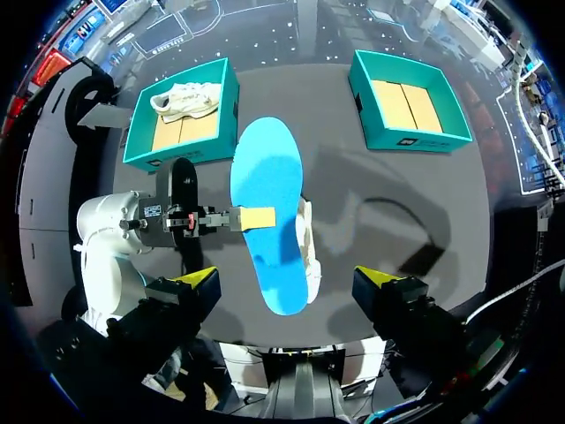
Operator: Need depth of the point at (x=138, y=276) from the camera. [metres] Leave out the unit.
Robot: 0.240
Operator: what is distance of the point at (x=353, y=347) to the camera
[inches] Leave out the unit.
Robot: 26.2
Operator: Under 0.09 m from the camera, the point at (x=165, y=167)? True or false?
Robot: false
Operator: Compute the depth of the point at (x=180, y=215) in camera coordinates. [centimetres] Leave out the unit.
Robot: 17.5
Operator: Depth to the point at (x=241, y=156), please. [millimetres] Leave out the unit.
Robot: 223
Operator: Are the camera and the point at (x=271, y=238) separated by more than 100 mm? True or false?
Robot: true
